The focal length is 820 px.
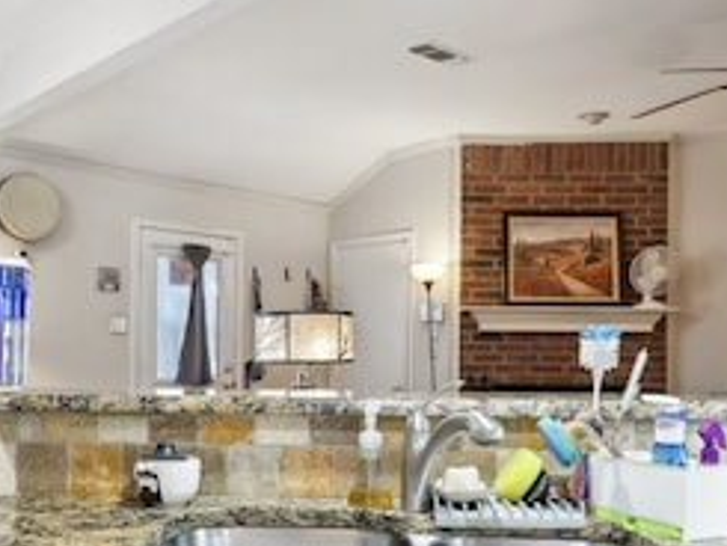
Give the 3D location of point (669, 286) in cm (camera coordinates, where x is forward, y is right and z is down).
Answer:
(528, 194, 11)

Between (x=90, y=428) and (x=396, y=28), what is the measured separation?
314 cm

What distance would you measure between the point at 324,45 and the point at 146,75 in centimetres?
100

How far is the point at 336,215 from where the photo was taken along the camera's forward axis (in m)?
6.43

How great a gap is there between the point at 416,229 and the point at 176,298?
1734 mm

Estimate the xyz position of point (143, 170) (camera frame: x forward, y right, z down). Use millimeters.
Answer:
(5382, -1432, -636)

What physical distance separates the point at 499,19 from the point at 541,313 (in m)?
1.99

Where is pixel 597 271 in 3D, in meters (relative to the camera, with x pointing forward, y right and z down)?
(5.35, 1.51, 0.02)

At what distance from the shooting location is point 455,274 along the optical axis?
552 centimetres

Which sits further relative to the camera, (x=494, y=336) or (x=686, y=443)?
(x=494, y=336)

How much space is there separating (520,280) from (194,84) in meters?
2.36

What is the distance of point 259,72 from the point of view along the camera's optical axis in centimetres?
465

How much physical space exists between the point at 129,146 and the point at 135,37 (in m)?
1.71

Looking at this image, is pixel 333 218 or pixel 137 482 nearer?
pixel 137 482

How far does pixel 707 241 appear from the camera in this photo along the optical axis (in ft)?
17.4

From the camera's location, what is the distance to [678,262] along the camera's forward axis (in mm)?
5349

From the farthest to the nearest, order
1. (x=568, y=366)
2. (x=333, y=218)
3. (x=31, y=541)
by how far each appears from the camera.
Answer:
1. (x=333, y=218)
2. (x=568, y=366)
3. (x=31, y=541)

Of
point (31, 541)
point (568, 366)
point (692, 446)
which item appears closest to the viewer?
point (31, 541)

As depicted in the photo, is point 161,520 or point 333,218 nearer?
point 161,520

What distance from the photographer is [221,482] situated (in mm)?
1459

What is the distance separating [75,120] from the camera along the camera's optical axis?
4.77 meters

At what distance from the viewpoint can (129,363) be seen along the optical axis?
5189 millimetres

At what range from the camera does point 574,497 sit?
134 centimetres
